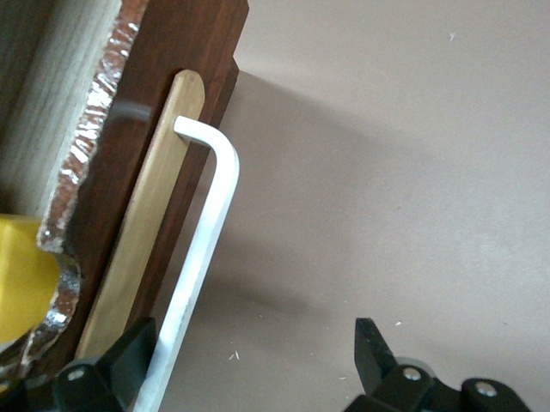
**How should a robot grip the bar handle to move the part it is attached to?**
Close the fingers around the middle of the bar and pull steadily away from the wooden front.

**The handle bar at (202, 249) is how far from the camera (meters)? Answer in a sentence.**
From where the picture was taken, the handle bar at (202, 249) is about 0.134m away.

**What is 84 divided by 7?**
12

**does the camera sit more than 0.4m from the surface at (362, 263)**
No.

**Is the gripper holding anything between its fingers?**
No, the fingers are wide apart and nothing is gripped between them.

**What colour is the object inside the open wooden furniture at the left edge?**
Yellow

